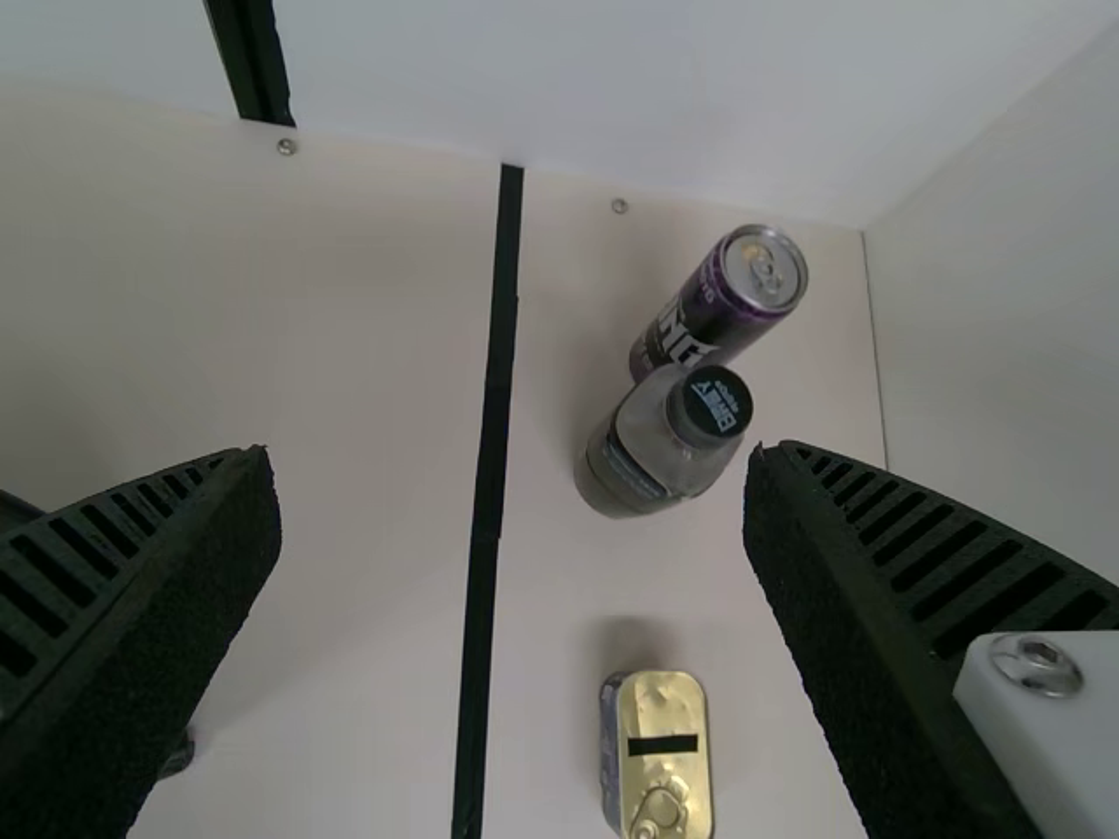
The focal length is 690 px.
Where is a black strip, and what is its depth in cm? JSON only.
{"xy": [242, 25], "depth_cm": 42.5}
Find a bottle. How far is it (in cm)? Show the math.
Pixel: (667, 444)
Endpoints: (622, 399), (709, 486)
Apparent size = sqrt((709 - 622)^2 + (486 - 399)^2) = 123 px
Physical size: about 6.5 cm
Depth = focal length * physical size / apparent size = 690 * 6.5 / 123 = 36.5 cm
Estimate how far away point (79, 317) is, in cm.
43.5
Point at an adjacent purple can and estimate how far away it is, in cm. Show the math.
Pixel: (752, 280)
Endpoints: (684, 285), (751, 341)
Apparent size = sqrt((751 - 684)^2 + (341 - 285)^2) = 87 px
Physical size: about 5.1 cm
Depth = focal length * physical size / apparent size = 690 * 5.1 / 87 = 40.4 cm
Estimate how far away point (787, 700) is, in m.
0.466
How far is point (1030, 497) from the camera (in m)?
0.416
